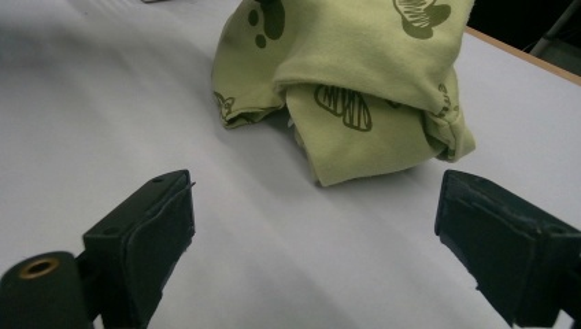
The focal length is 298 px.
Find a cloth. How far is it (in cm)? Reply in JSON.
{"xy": [356, 76], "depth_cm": 12.3}
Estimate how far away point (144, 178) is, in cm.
15.0
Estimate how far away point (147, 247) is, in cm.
6.7
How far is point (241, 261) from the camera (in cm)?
13.0
